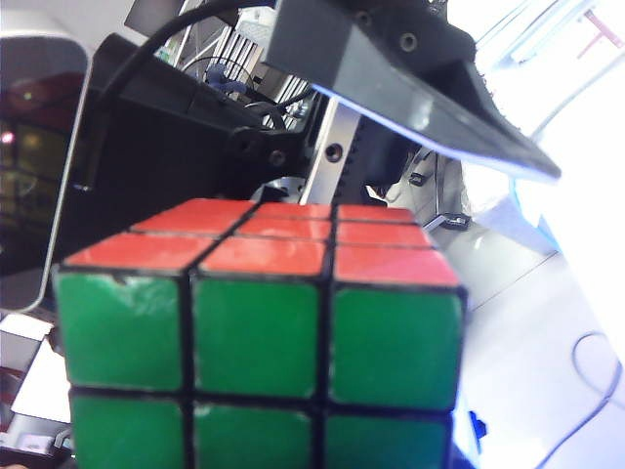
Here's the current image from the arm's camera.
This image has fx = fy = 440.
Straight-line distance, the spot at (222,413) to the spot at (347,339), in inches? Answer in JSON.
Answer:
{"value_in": 0.9}
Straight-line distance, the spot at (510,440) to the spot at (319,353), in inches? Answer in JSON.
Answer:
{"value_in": 52.3}
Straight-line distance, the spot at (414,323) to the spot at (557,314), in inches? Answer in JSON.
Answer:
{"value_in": 51.4}
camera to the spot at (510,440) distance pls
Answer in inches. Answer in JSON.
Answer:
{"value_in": 46.3}
